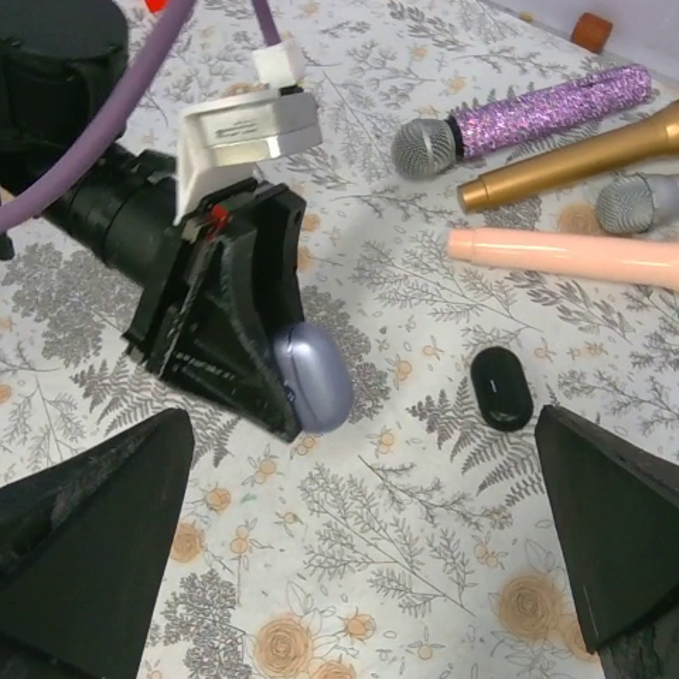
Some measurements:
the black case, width Approximately 4 centimetres.
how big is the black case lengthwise Approximately 7 centimetres.
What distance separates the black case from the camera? Approximately 45 centimetres.
